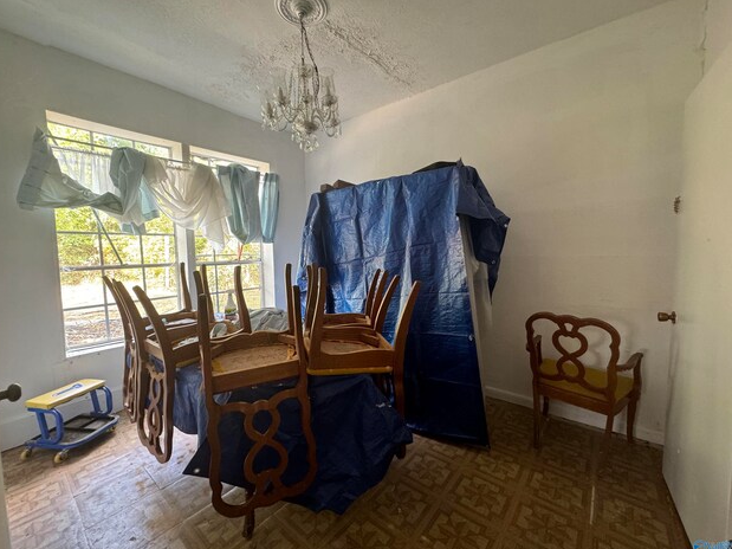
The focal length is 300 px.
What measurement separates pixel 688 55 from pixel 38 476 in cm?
456

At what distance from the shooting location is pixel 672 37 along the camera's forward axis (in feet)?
5.91

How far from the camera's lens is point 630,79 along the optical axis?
1.92m

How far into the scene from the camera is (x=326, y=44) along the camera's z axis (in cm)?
214

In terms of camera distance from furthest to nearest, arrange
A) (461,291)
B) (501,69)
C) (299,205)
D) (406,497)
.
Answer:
(299,205) → (501,69) → (461,291) → (406,497)

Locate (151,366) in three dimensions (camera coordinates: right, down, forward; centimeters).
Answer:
(-107, 46, 147)

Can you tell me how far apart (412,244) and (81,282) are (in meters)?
2.64

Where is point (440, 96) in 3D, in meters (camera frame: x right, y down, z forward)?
(0.69, -1.65, 2.74)

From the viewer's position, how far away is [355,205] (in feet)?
8.13

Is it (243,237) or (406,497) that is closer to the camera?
(406,497)

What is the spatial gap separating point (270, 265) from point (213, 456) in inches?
106

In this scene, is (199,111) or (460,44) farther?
(199,111)

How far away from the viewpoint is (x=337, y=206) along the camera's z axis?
102 inches

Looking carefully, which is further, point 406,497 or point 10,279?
point 10,279

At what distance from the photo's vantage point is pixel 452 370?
1959mm

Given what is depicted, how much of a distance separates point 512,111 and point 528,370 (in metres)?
2.09

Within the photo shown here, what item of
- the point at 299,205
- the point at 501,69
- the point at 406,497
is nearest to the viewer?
the point at 406,497

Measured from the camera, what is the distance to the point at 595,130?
6.72 feet

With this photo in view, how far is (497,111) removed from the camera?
244 cm

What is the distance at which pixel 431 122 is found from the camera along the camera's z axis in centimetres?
282

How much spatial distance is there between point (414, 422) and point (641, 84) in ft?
8.78

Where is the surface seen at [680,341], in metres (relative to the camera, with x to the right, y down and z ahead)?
(1.59, 0.34, 1.51)

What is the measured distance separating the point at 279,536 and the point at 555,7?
3.30 meters
